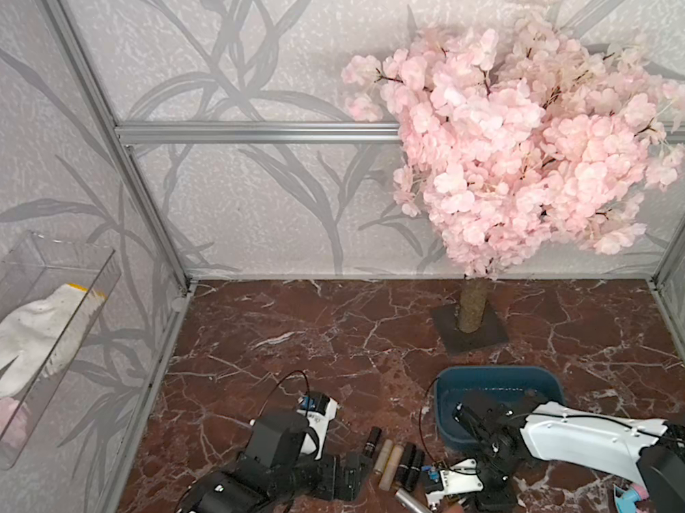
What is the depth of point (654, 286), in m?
1.255
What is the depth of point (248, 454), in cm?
60.7
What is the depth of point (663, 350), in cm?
109.6
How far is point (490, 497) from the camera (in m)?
0.782
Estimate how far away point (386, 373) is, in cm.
105.8
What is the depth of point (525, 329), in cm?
114.1
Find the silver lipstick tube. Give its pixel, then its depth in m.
(416, 507), 0.864 m
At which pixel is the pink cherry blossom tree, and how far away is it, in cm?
(525, 134), 61.8 cm
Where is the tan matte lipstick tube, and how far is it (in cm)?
(388, 474), 90.6 cm
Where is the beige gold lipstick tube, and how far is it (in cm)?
(382, 458), 92.3 cm
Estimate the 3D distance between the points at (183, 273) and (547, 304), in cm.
88.5
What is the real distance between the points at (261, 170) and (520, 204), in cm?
60.4
